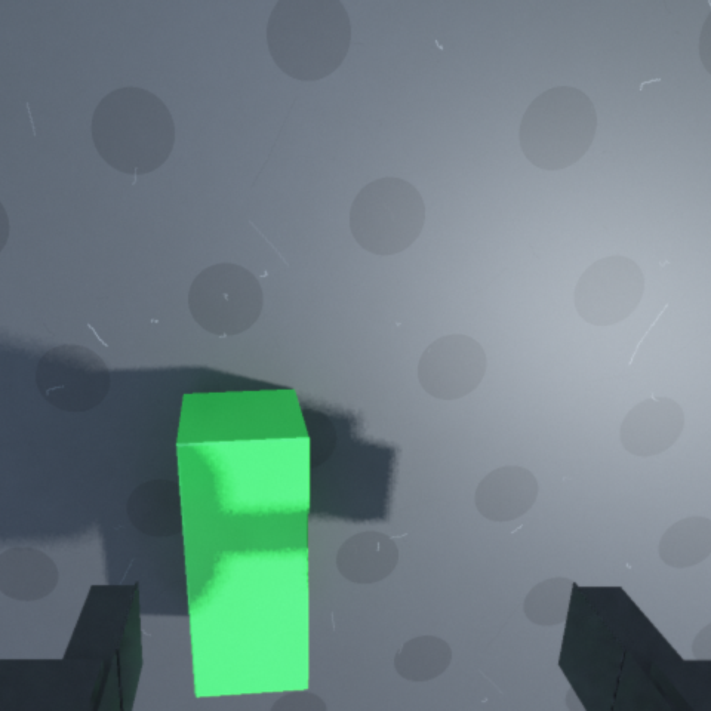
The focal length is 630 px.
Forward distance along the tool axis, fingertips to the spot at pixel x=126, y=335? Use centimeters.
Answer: approximately 4.2 cm
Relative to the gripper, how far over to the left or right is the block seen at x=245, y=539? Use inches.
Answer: left: 1.0 in
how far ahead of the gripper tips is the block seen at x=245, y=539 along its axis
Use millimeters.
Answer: approximately 14 mm
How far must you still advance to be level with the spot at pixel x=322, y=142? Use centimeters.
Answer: approximately 4.3 cm
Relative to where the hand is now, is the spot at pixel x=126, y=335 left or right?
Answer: left
